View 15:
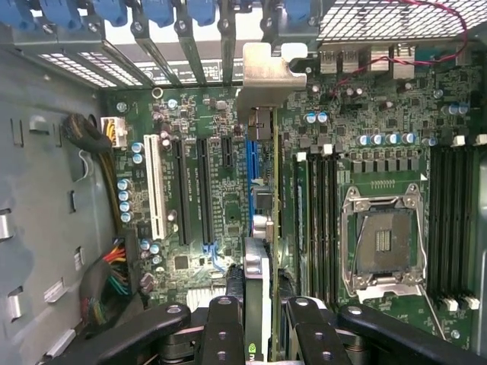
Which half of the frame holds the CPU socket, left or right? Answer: Right
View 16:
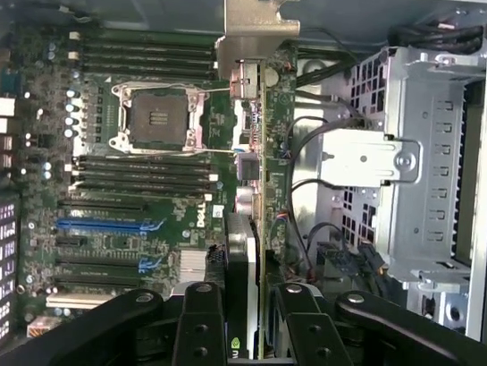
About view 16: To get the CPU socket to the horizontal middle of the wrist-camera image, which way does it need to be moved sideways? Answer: Right
